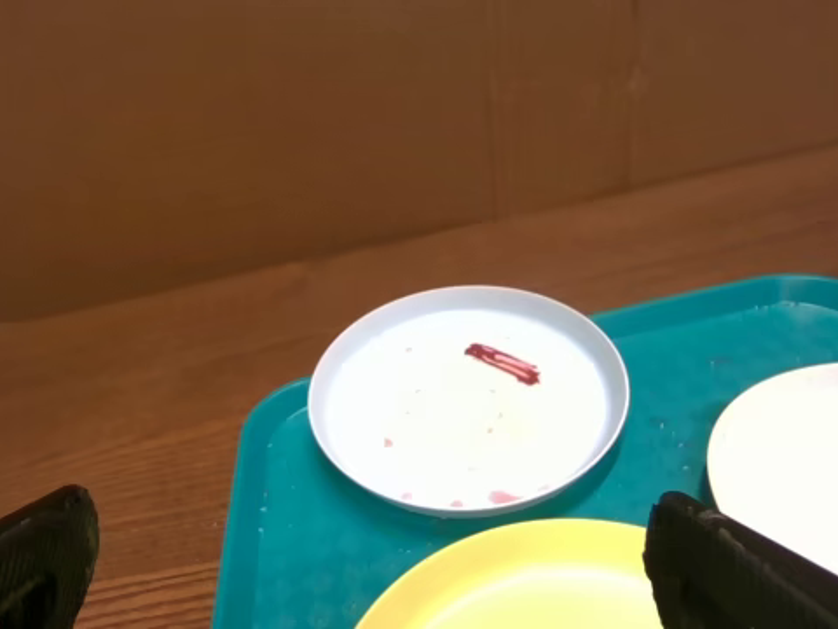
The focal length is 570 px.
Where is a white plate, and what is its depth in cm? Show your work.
Location: (470, 397)
Edges: (309, 408), (630, 392)
Size in pixels = √((630 − 309)² + (408 − 392)²) = 321 px
Real size ≈ 18.4 cm
Depth = focal length × real size / size in pixels = 570 × 18.4 / 321 = 32.7 cm
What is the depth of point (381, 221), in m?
0.612
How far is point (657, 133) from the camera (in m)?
0.582
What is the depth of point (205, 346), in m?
0.493
